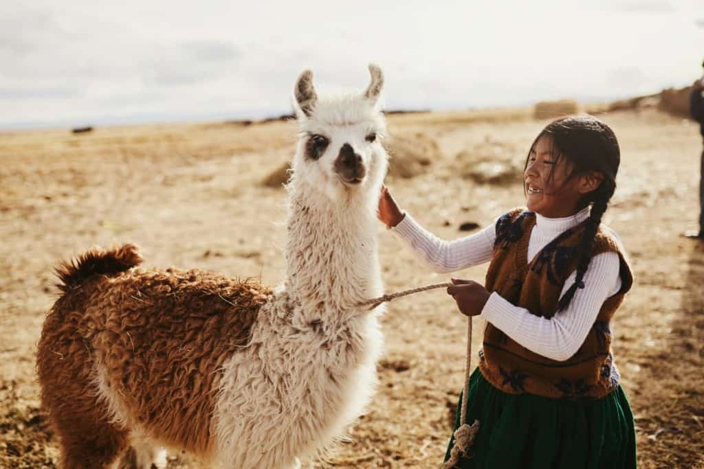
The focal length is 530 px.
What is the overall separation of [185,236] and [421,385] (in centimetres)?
532

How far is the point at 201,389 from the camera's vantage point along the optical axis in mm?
2430

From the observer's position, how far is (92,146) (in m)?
20.4

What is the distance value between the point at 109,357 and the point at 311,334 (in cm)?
101

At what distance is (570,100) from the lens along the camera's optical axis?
72.1 feet

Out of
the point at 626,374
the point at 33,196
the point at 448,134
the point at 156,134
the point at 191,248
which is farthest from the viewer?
the point at 156,134

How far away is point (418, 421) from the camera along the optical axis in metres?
3.56

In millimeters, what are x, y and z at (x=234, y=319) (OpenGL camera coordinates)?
(-551, -398, -2480)

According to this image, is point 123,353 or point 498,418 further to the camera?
point 123,353

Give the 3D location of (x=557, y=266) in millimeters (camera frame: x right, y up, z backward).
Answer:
(725, -114, -1870)

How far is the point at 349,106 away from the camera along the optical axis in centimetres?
233

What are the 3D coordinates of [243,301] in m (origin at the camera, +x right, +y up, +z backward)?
(-0.53, -0.32, -2.56)

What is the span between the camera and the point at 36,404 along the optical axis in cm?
367

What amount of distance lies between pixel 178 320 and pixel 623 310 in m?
4.19

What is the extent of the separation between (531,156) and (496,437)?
1.09 m

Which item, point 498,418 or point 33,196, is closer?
point 498,418

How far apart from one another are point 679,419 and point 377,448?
1941 mm

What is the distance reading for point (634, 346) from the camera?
431cm

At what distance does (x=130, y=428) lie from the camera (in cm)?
265

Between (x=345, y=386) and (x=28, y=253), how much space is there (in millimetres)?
6746

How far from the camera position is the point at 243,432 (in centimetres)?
231

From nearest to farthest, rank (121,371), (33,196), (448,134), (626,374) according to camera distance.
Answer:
1. (121,371)
2. (626,374)
3. (33,196)
4. (448,134)

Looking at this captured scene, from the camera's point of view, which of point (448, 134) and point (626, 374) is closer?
point (626, 374)
